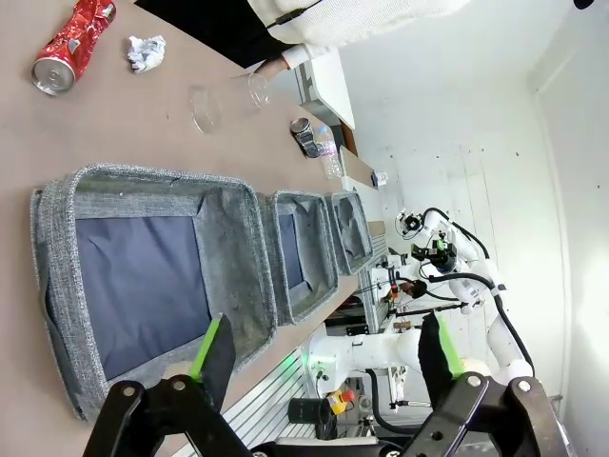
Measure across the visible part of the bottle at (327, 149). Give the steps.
Real size ≈ 17.5 cm
Edges: (320, 127), (336, 177)
Size in the image = sqrt((336 - 320)^2 + (177 - 127)^2) = 52 px
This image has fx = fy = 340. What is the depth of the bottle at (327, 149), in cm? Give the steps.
Distance = focal length * real size / size in the image = 340 * 17.5 / 52 = 114.4 cm
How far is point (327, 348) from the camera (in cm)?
105.6
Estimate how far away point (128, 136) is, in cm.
36.7
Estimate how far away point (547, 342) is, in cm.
309.7
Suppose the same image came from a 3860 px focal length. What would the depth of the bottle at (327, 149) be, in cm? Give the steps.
Distance = focal length * real size / size in the image = 3860 * 17.5 / 52 = 1299.0 cm
